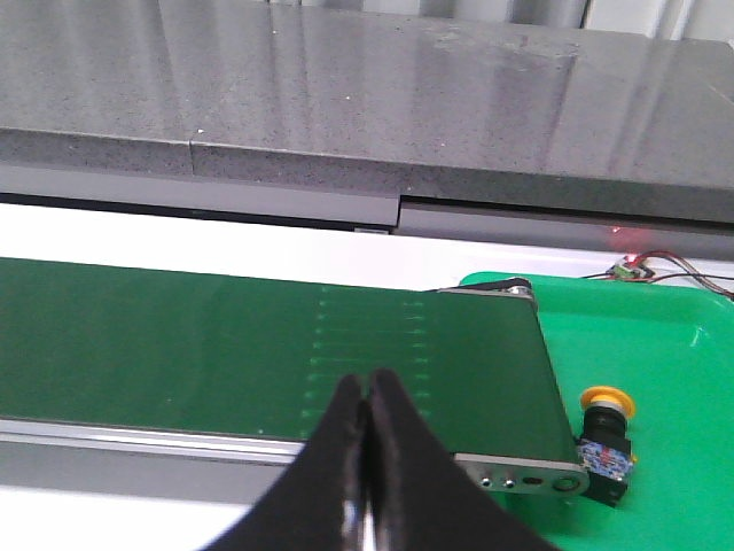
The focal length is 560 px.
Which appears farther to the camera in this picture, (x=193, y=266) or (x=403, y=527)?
(x=193, y=266)

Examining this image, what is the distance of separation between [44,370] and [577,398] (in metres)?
0.39

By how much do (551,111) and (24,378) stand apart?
24.59 inches

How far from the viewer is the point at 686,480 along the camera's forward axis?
0.41 m

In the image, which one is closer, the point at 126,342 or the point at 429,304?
the point at 126,342

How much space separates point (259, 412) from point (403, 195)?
1.125 ft

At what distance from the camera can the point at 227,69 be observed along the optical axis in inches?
29.56

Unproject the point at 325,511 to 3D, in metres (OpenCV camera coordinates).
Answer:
(-0.005, 0.030, 0.068)

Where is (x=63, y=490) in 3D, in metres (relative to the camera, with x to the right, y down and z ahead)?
(-0.198, 0.151, 0.377)

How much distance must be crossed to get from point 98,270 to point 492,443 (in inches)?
12.67

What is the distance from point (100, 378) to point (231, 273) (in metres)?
0.21

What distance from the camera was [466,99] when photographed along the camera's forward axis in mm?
725

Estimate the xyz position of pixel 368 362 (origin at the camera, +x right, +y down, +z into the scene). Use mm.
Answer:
(4, 69, 388)

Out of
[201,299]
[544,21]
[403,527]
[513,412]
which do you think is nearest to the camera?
[403,527]

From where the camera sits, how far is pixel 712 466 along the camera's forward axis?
41.5 centimetres

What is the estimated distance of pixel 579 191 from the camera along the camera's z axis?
58.1 cm

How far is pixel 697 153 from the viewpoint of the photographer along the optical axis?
0.64 m

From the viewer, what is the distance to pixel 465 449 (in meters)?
0.34

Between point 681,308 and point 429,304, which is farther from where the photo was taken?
point 681,308

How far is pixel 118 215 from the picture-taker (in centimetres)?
62.7

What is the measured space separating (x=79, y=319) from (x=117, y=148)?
0.24 metres

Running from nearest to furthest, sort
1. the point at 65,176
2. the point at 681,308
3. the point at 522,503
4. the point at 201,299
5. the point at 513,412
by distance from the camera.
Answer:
the point at 513,412 → the point at 522,503 → the point at 201,299 → the point at 681,308 → the point at 65,176

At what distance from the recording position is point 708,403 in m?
0.46
